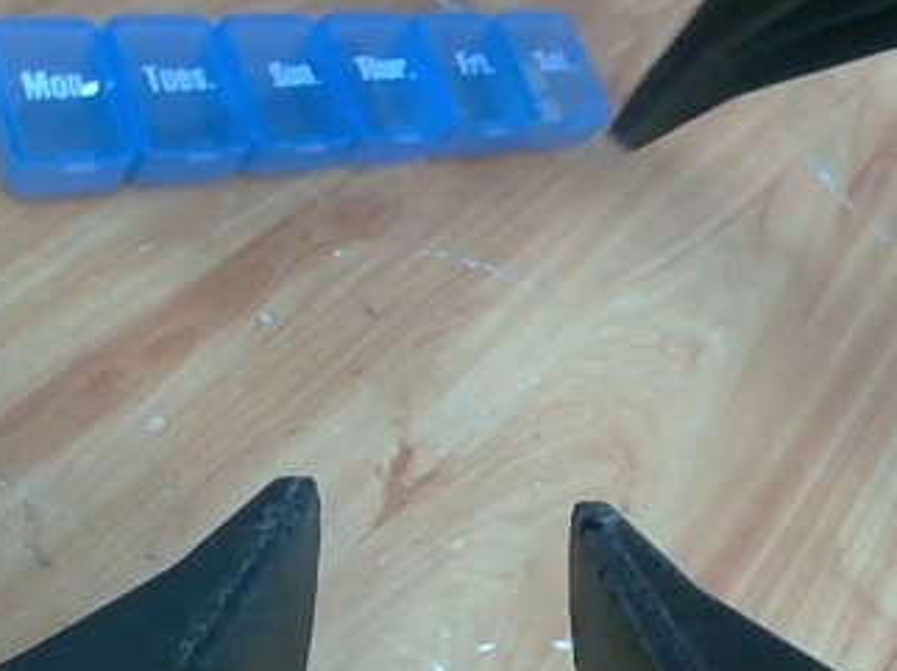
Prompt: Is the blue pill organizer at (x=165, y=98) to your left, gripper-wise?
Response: Yes

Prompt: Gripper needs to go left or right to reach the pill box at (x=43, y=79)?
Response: Left

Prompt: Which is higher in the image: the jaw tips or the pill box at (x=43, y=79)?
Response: The pill box at (x=43, y=79)

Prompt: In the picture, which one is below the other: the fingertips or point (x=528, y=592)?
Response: Point (x=528, y=592)

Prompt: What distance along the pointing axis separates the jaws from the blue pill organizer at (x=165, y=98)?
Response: 0.128 m

